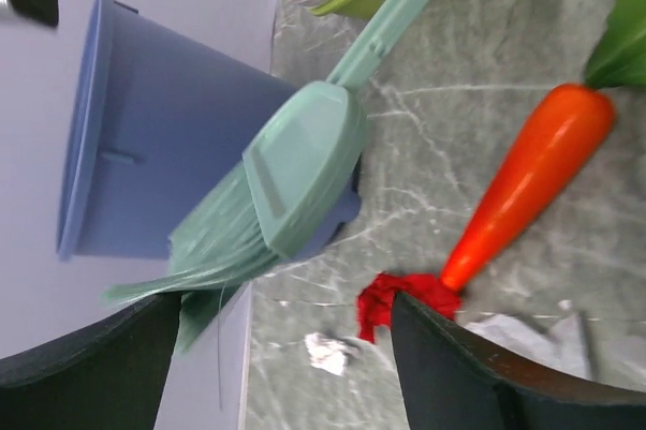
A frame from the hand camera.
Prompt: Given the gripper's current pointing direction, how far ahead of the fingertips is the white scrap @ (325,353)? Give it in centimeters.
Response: 12.1

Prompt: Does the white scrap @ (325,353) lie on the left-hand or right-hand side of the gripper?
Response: right

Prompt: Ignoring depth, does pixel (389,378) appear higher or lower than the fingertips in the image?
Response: lower

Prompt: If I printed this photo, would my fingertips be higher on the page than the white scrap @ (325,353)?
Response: yes

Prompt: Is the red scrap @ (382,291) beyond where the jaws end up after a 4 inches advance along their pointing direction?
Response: yes

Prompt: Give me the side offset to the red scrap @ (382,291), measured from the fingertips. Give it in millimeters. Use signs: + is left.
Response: -79

